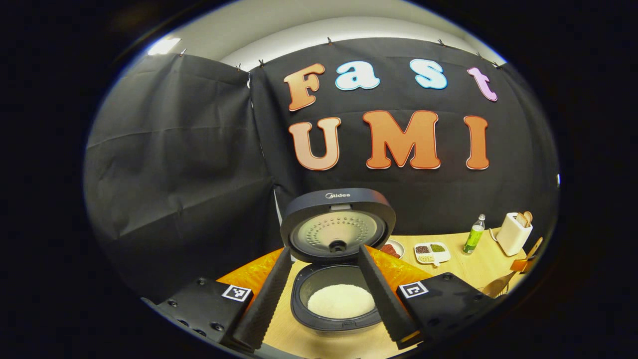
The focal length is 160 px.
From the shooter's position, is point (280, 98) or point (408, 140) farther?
point (280, 98)

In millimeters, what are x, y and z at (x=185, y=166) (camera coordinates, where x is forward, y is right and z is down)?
(524, -598, -68)

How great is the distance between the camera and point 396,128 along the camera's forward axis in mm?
663

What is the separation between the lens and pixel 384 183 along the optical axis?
75.1 centimetres

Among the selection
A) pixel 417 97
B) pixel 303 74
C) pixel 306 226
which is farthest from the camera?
pixel 303 74

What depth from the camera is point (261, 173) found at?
3.311 ft

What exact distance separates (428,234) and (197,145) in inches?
53.04

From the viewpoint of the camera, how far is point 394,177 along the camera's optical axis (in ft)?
2.383

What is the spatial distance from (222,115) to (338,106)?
26.03 inches

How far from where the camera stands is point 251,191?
0.906 metres

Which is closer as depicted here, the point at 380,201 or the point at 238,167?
the point at 380,201

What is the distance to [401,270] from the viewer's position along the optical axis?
9.1 centimetres

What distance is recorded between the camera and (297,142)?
87.3 cm

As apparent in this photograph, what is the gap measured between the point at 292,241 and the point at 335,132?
0.643 meters

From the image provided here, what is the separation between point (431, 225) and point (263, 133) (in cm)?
119.7

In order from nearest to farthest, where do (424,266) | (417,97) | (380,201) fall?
1. (380,201)
2. (424,266)
3. (417,97)

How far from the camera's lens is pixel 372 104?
678 millimetres

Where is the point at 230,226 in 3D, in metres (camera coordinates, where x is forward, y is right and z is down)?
(0.743, -0.485, 0.288)

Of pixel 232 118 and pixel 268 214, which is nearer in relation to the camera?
pixel 232 118

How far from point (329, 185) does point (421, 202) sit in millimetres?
514

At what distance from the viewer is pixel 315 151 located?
849 millimetres

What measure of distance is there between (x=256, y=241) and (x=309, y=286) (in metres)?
0.736

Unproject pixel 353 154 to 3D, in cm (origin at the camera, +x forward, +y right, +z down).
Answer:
(77.6, 17.3, -14.2)
